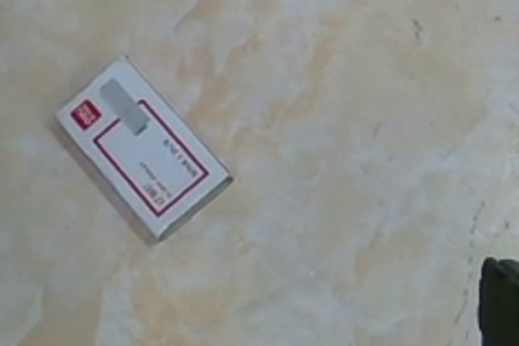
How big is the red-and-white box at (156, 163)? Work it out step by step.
Actual size ≈ 6.8 cm
Edge pixels: (89, 86), (196, 210)
Apparent size = √((196 − 89)² + (210 − 86)²) = 164 px
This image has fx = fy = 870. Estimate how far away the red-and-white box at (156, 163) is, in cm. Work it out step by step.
Depth = focal length × actual size / apparent size = 870 × 6.8 / 164 = 36.1 cm
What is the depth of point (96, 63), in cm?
37.1
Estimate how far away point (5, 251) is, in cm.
35.3
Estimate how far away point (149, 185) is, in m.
0.34
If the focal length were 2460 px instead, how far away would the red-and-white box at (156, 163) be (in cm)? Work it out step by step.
Depth = focal length × actual size / apparent size = 2460 × 6.8 / 164 = 102.0 cm
